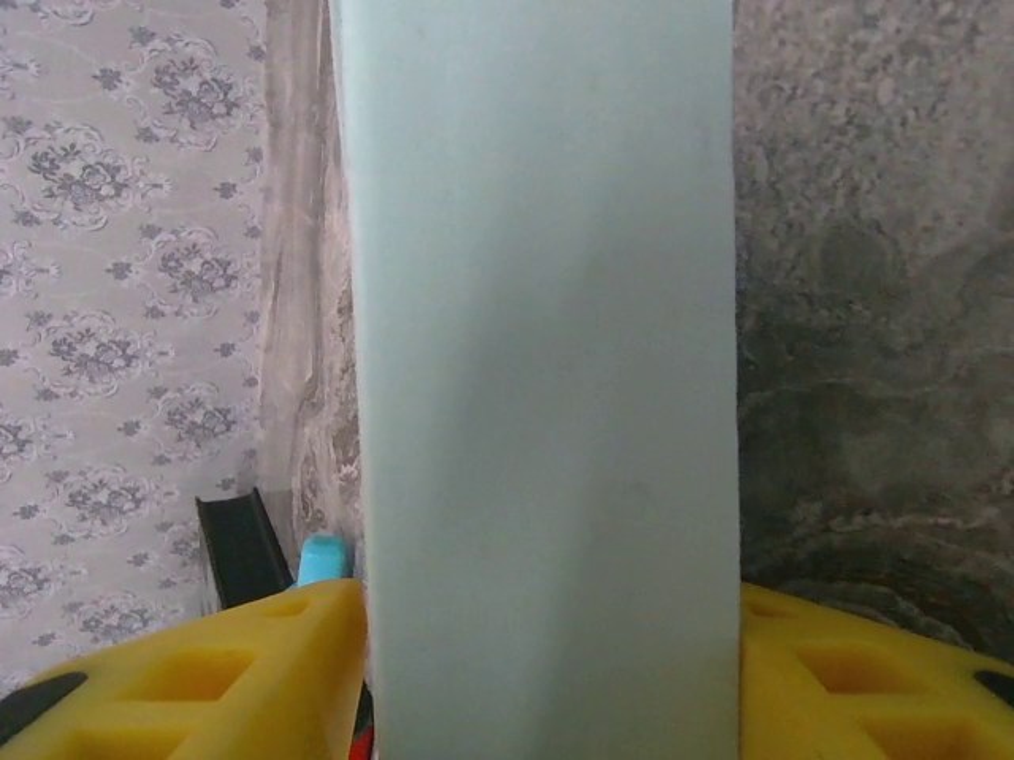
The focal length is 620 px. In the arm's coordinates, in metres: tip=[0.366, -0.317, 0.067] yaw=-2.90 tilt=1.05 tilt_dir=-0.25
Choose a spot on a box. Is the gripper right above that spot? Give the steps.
Box: pixel (539, 382)
Where the gripper would land: (717, 564)
Error right in the picture ≈ 0.025 m (measured parallel to the ground, though from here the point appears left of the landing spot)
Error up in the picture ≈ 0.035 m
Picture right, in the arm's axes = (cos(yaw), sin(yaw)) = (cos(-2.90), sin(-2.90)) = (-0.971, -0.239)
Picture up, in the arm's axes = (-sin(yaw), cos(yaw)) = (0.239, -0.971)
Move = error right × picture right + error up × picture up = 0.025 × (-0.971, -0.239) + 0.035 × (0.239, -0.971) = (-0.016, -0.040) m
New position = tip + move = (0.366, -0.317) + (-0.016, -0.040) = (0.350, -0.357) m
Length of the move = √((-0.016)² + (-0.040)²) = 0.043 m
Lined up (within 0.02 m)? 0.043 ≥ 0.02, so no
